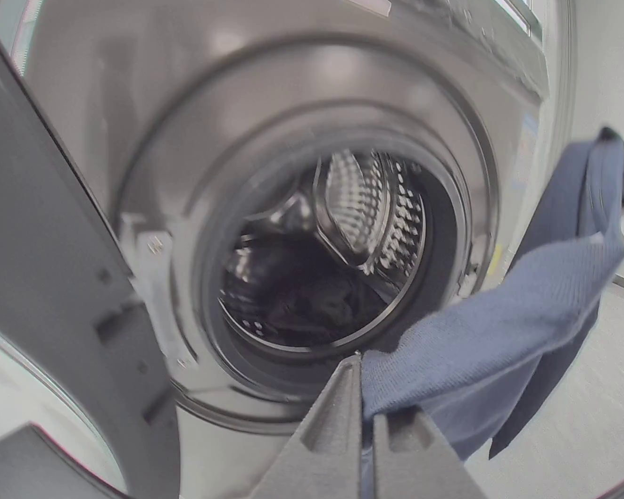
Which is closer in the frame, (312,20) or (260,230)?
(312,20)

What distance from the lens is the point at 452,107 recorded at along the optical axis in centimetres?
19.8

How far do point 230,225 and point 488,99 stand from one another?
30.0cm

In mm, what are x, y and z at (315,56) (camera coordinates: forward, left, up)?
(148, 3, 140)

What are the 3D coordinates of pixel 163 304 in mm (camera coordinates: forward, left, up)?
(186, 121, -45)

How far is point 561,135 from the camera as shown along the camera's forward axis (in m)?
1.121

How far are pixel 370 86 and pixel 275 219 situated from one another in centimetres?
34.7

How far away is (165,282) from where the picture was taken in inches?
7.12

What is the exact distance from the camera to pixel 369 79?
16.8 centimetres

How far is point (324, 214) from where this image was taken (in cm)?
51.5

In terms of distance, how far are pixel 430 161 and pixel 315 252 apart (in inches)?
14.42

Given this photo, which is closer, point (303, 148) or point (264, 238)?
point (303, 148)

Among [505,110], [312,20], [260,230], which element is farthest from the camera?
[260,230]

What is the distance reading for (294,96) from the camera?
0.160 m

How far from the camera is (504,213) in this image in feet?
0.948

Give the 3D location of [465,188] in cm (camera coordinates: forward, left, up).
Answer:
(25.1, -18.3, 7.3)

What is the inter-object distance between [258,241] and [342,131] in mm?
361

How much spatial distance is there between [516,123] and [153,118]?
0.397 meters

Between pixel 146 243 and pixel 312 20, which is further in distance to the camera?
pixel 146 243

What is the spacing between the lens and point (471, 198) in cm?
26.3

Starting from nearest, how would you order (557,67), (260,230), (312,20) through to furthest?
(312,20)
(260,230)
(557,67)

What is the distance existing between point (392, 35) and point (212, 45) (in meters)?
0.138

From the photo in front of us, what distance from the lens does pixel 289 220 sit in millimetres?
498
